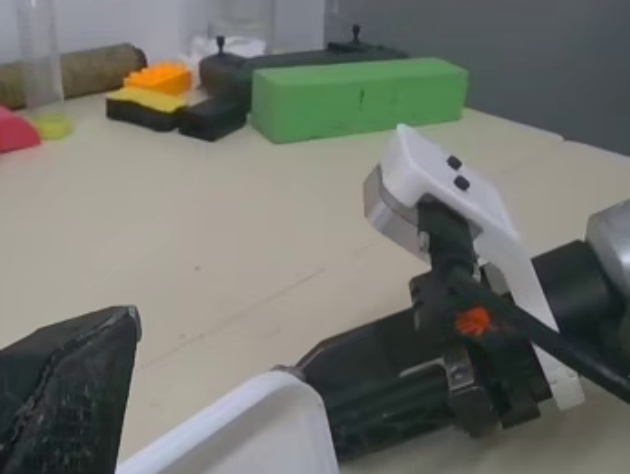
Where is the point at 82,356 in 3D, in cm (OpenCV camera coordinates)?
(-2.6, 1.3, 8.0)

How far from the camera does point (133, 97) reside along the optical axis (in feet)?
2.356

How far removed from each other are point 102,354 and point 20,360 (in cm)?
1.2

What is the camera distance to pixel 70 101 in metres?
0.778

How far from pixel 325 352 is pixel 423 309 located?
77 mm

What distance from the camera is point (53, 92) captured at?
0.677 m

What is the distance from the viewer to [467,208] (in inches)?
9.26

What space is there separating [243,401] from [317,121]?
53.2 cm

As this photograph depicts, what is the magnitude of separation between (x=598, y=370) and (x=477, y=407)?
56 mm

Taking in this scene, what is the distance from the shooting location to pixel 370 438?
28.1cm

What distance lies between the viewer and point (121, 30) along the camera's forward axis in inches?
33.50

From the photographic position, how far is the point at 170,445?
0.157 meters

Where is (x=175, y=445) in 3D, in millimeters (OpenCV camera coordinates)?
(-30, 46, 157)

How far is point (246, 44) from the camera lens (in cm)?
85.7

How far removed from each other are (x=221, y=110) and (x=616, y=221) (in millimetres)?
483

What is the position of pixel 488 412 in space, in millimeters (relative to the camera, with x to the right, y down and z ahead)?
(63, 64, 261)

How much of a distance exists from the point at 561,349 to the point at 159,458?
123 mm

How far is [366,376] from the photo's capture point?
0.279m
